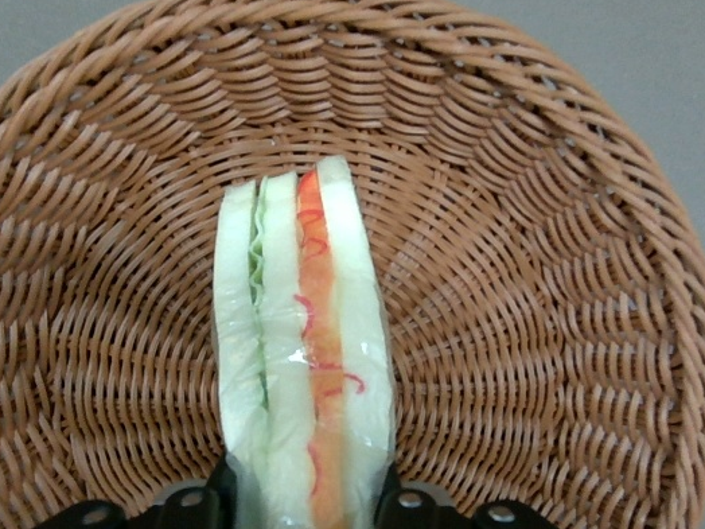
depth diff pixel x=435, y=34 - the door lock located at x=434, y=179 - Door lock not visible.
depth of pixel x=506, y=417 - 22.1 centimeters.
wrapped sandwich (x, y) - x=307, y=353
